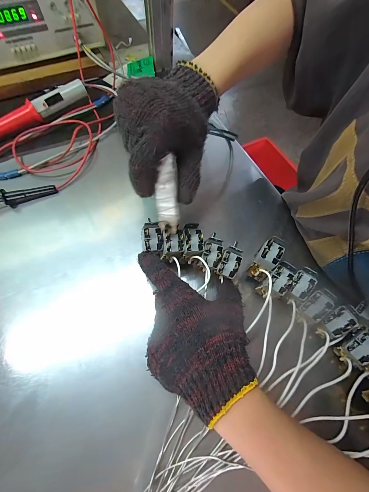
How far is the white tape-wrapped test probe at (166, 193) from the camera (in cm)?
23.1
